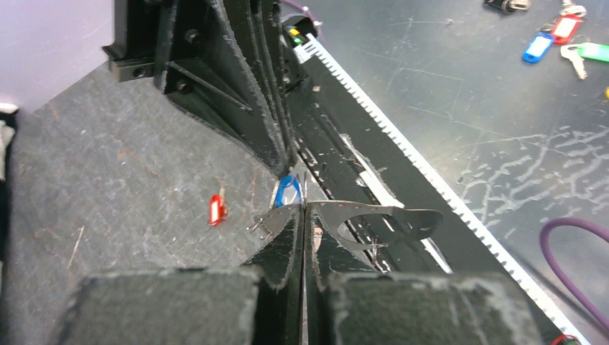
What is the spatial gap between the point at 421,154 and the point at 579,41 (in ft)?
0.827

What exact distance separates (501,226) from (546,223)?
1.75 inches

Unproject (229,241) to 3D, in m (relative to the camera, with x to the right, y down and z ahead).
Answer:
(-0.112, 0.095, 0.436)

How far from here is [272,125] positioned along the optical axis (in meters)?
0.155

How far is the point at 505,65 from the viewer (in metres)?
0.418

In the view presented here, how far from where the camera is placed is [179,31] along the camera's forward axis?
145mm

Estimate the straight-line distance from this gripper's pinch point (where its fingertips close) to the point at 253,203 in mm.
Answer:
308

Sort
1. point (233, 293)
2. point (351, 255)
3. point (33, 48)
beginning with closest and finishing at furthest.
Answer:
point (233, 293)
point (351, 255)
point (33, 48)

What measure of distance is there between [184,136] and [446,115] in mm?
411

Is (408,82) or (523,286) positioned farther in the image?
(408,82)

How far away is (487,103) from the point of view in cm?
40.5

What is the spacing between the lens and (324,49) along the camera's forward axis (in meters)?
0.513

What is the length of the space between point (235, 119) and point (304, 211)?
66 mm

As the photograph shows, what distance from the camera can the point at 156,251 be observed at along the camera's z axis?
0.461m

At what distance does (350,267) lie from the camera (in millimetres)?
80

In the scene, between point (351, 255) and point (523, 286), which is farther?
point (523, 286)

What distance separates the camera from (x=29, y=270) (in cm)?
51.2

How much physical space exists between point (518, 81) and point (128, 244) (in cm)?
60.7

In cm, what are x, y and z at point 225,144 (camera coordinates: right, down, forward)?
(-13.5, -4.6, 49.8)

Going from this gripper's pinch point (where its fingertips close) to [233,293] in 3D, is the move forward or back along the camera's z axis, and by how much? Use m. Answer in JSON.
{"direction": "back", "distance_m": 0.117}

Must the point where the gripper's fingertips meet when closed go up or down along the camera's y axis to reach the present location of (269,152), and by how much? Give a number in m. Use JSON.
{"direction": "up", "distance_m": 0.030}

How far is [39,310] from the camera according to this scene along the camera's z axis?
47.9 cm

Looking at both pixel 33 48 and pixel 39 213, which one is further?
pixel 33 48

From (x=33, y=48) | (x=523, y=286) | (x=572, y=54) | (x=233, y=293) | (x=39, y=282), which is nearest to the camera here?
(x=233, y=293)

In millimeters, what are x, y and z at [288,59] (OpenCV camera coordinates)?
(-35, -189, 513)

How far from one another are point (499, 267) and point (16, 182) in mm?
828

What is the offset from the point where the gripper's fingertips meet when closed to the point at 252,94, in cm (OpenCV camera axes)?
(-2.6, -5.7, 0.3)
